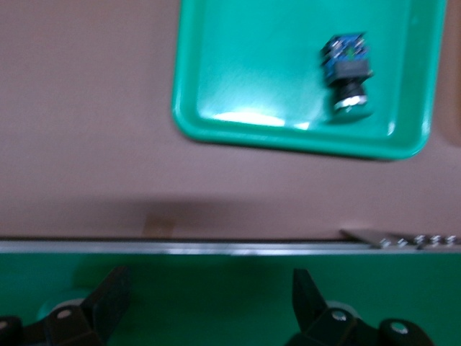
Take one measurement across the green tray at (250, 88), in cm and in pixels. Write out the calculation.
True size ≈ 25.2 cm
Opposite edges: (177, 57), (435, 81)
Apparent size = √((435 - 177)² + (81 - 57)²) = 259 px
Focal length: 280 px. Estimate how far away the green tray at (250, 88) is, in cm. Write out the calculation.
Distance = focal length · true size / apparent size = 280 · 25.2 / 259 = 27.2 cm
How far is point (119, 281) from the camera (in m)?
0.14
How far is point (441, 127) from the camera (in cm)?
29.9
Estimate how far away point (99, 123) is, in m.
0.27
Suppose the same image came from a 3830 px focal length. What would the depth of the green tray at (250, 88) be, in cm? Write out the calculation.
Distance = focal length · true size / apparent size = 3830 · 25.2 / 259 = 372.6 cm
